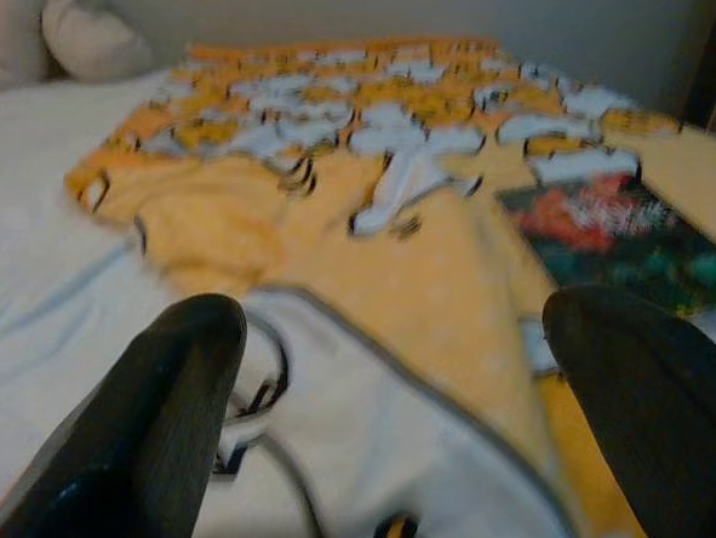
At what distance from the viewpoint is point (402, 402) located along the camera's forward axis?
0.241 m

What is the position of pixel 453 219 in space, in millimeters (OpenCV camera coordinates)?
(63, -32, 323)

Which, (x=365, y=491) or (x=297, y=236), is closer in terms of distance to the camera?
(x=365, y=491)

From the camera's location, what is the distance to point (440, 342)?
10.10 inches

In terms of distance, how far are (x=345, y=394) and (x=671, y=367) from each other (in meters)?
0.195

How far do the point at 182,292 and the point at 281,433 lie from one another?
0.170m

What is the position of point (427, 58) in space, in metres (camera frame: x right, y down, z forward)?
(0.154, -0.470, 1.094)

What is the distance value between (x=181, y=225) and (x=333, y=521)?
28.9 centimetres

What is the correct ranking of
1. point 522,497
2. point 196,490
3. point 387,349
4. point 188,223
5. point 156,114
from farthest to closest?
point 156,114 → point 188,223 → point 387,349 → point 522,497 → point 196,490

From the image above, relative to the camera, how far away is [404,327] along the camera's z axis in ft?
0.882

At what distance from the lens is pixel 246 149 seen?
2.062 ft

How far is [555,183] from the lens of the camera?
479 millimetres

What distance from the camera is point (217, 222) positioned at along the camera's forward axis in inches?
16.44

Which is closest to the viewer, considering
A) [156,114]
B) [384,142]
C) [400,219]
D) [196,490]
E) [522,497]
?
[196,490]

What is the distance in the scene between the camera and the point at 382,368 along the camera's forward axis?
255mm

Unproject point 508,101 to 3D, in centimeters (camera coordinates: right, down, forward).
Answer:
(24.1, -26.9, 78.4)

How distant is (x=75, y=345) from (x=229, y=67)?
0.920m

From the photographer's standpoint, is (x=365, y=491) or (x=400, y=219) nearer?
(x=365, y=491)

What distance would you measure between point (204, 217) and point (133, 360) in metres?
0.373

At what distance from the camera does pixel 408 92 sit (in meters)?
0.865

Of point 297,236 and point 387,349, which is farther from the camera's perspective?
point 297,236

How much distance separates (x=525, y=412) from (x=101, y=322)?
0.301 m

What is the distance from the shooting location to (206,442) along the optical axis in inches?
3.28
